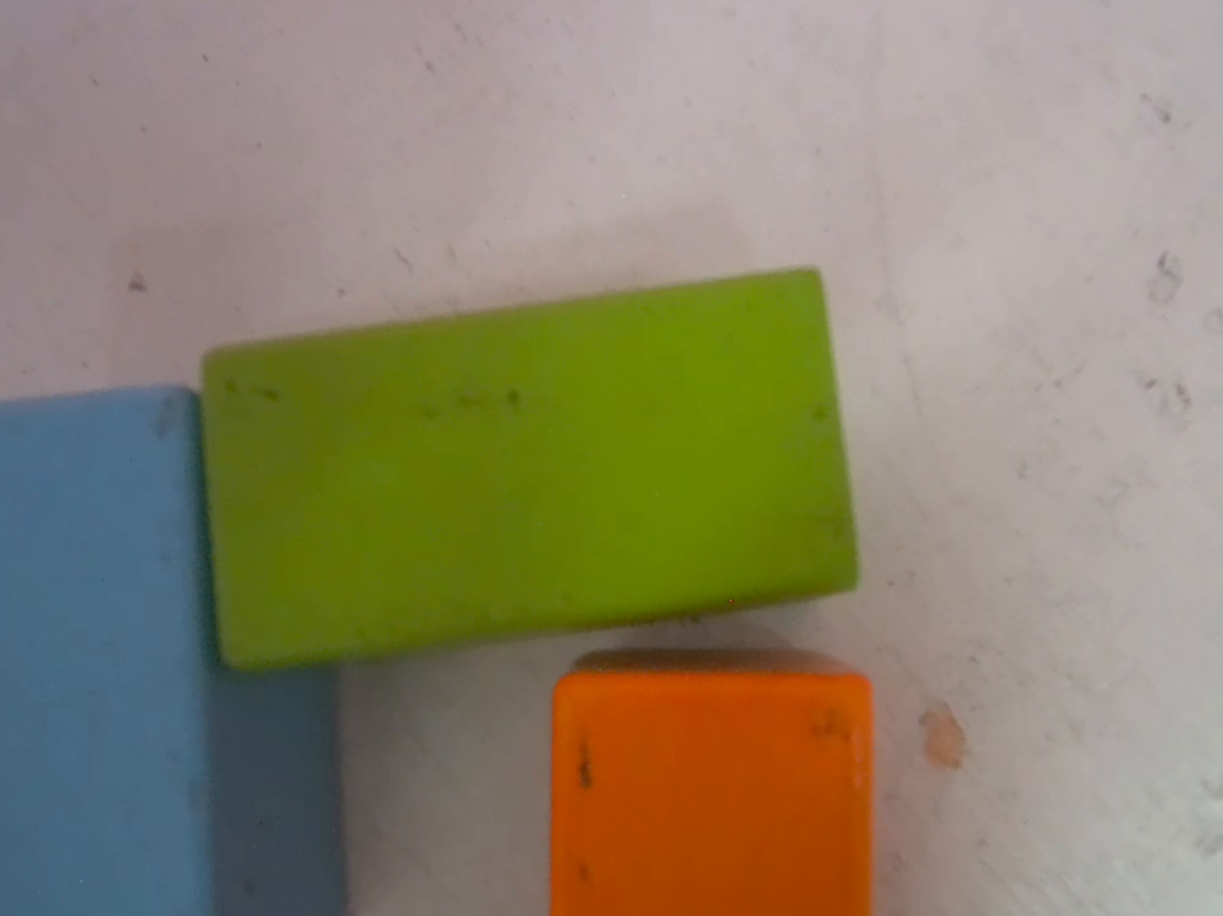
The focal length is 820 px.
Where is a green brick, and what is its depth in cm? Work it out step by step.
Pixel: (567, 465)
Edge pixels: (210, 514), (839, 429)
Size in the image = √((839 - 210)² + (514 - 429)²) = 635 px
Actual size ≈ 6.0 cm
Distance from the camera = focal length × actual size / size in the image = 820 × 6.0 / 635 = 7.7 cm
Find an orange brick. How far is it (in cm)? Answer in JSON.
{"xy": [714, 755], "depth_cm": 7.3}
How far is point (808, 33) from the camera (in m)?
0.107
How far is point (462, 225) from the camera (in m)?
0.106
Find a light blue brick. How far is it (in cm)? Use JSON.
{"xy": [127, 851], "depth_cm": 7.5}
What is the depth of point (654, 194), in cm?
10.6
